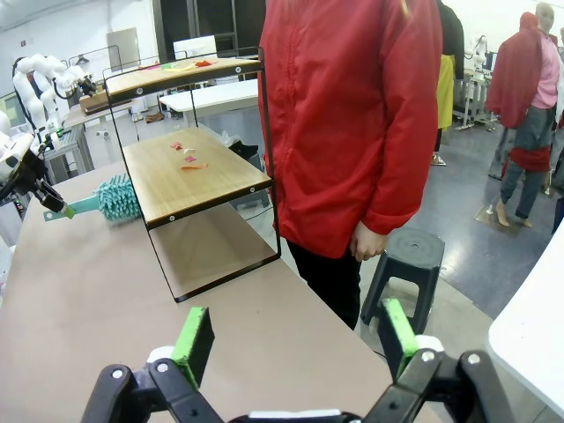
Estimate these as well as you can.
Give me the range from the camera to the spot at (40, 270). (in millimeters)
About 572 mm from the camera.

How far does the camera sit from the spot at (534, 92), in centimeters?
Roughly 136.9 cm from the viewpoint.

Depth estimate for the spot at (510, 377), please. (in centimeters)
That's 102.3 cm.

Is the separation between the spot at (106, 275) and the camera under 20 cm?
no

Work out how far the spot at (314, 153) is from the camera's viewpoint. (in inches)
That's 21.9 in.

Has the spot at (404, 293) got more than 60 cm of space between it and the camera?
yes

